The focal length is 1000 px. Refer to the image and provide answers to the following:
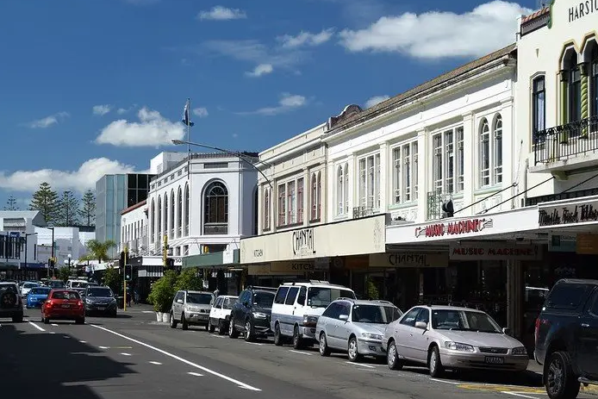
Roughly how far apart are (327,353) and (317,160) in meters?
18.7

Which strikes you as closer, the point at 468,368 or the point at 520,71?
the point at 468,368

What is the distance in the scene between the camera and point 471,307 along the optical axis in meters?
31.4

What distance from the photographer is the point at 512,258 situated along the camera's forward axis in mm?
28034

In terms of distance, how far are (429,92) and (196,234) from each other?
39.1 metres

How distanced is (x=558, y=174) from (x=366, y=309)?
6.19 meters

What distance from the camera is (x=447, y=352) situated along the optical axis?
2045cm

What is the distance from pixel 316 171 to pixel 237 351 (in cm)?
1819

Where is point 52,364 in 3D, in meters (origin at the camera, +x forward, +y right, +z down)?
(22.32, -5.49, 3.69)

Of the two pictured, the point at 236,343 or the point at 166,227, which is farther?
the point at 166,227

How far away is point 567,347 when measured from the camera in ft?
53.5

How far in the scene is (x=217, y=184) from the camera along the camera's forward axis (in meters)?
70.5

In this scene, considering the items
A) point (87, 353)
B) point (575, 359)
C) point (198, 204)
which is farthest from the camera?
point (198, 204)

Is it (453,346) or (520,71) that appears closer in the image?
(453,346)

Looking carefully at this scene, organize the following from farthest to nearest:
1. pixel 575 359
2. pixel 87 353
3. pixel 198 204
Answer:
1. pixel 198 204
2. pixel 87 353
3. pixel 575 359

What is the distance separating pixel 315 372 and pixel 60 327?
21.9 meters

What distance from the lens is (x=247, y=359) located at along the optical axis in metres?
25.1

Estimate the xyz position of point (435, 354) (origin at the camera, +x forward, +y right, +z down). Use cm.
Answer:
(2091, 285, 324)

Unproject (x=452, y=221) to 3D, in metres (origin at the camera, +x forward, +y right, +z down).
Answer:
(26.10, 4.00, 0.58)

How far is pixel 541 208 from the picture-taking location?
21.9 meters

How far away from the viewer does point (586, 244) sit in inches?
899

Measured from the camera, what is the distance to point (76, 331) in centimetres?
3771

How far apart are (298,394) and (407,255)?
16.3 metres
